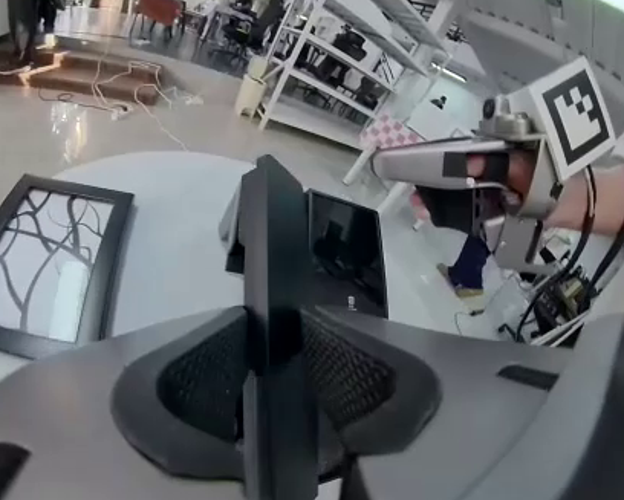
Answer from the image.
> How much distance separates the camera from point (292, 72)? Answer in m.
approx. 1.69 meters
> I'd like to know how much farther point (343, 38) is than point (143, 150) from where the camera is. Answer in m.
approx. 1.06 meters
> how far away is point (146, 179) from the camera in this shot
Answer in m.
approx. 0.19 meters
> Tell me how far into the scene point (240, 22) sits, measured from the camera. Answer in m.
approx. 2.16 meters
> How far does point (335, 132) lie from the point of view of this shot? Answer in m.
approx. 2.54 meters
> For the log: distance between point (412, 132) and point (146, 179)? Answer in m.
approx. 1.98 meters
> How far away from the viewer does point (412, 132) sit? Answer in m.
approx. 1.67 meters
